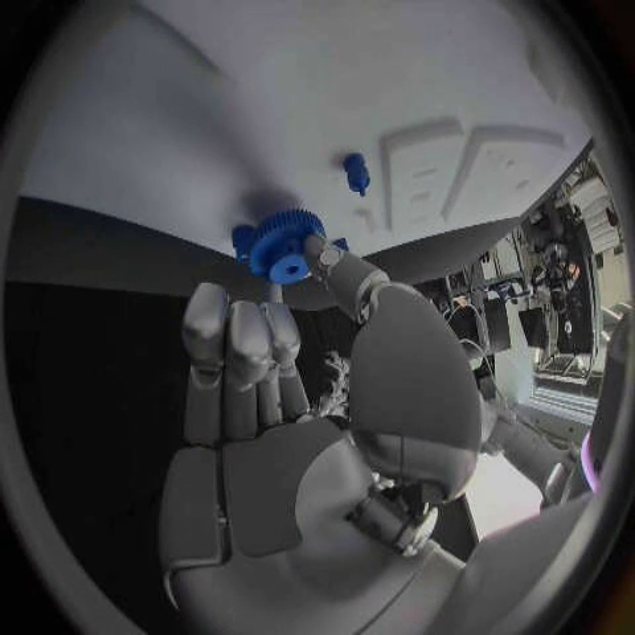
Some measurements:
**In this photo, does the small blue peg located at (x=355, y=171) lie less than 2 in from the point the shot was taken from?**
nope

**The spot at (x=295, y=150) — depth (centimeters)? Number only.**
8.2

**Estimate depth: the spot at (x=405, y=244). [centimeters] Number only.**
23.7

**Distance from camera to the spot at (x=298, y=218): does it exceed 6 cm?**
yep

